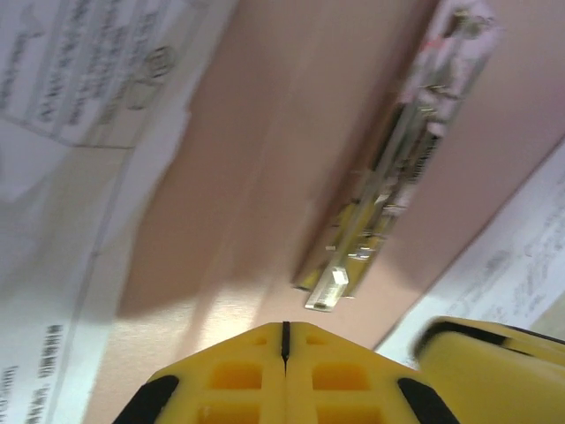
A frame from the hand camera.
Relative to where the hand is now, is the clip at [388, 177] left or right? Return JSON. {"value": "right"}
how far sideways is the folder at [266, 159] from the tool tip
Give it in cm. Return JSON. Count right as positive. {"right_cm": -0.6}
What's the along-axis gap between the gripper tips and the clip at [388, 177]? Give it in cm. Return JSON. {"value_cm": 3.4}
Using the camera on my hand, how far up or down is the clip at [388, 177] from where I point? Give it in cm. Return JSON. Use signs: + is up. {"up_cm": 2.8}
